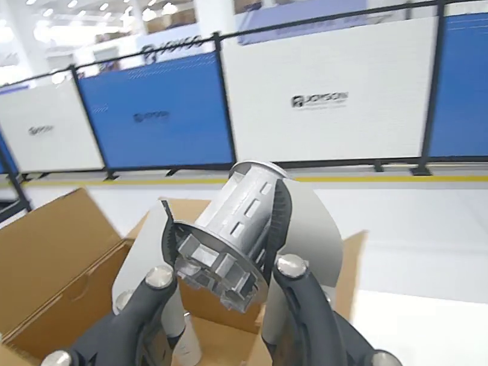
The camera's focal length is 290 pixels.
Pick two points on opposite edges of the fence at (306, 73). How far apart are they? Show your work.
Real span ~ 111.9 cm
Opposite edges: (303, 20), (312, 166)
Span in the image = sqrt((312 - 303)**2 + (166 - 20)**2) = 146 px
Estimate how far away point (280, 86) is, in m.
2.240
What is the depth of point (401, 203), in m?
1.852
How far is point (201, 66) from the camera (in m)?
2.322
